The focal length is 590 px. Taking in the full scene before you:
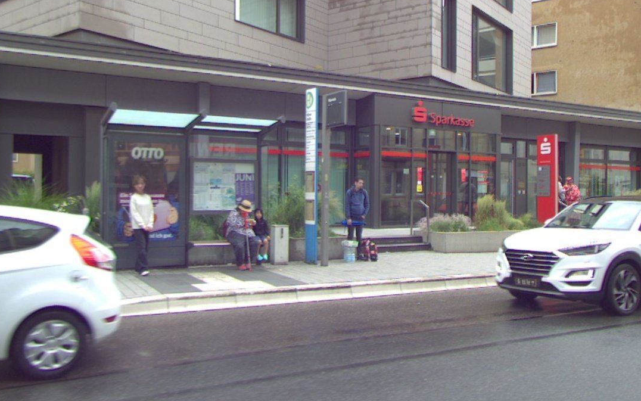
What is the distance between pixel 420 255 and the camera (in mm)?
13208

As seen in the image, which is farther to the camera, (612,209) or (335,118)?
(335,118)

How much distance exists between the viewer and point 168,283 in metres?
8.89

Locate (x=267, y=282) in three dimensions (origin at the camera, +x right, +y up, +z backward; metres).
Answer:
(-0.84, -1.23, -9.26)

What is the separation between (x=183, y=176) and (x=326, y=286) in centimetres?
357

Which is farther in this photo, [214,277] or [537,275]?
[214,277]

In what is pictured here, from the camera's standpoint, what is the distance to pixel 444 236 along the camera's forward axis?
14693mm

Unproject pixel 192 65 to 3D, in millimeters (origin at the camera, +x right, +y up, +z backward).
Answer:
(-3220, 3238, -14545)

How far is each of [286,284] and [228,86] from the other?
844 centimetres

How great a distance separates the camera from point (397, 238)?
15.0m

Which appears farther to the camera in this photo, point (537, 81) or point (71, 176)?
point (537, 81)

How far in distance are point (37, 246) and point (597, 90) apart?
33343 mm

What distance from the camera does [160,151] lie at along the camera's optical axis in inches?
422

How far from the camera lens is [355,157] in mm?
18537

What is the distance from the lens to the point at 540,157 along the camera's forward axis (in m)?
17.4

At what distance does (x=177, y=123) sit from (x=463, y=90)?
36.9ft

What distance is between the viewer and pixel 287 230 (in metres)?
13.0

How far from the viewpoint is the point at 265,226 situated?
37.3 ft

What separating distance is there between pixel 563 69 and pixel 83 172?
28.6 meters

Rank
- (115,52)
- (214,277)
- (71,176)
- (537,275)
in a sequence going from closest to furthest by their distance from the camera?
(537,275) → (214,277) → (115,52) → (71,176)

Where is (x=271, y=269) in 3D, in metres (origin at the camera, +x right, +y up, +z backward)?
(-0.89, -1.20, -10.71)

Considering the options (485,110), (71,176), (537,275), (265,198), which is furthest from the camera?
(485,110)

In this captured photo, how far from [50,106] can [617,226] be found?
1265cm
